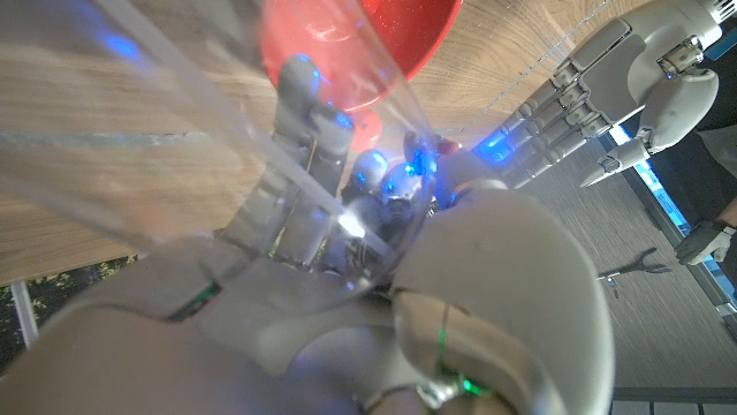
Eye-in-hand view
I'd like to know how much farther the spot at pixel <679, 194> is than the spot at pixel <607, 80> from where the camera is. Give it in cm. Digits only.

100

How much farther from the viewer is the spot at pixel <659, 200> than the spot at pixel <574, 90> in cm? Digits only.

104

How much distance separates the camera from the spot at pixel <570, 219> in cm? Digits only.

166

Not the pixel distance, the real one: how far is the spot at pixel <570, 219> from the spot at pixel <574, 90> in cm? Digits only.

170

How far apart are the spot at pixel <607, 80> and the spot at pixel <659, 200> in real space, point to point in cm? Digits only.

162

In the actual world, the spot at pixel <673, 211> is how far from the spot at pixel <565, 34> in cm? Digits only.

150

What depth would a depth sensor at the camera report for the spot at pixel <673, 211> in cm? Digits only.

132

